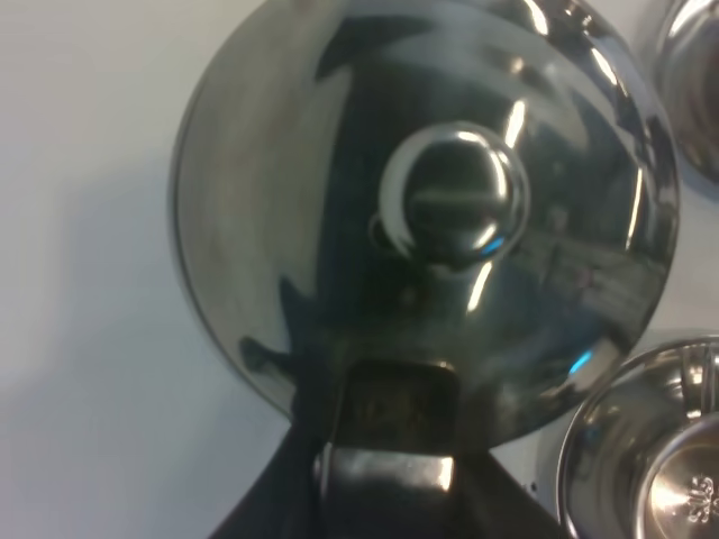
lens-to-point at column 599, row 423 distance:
21.5 cm
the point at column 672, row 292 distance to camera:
21.9 cm
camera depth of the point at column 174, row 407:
24.3 cm
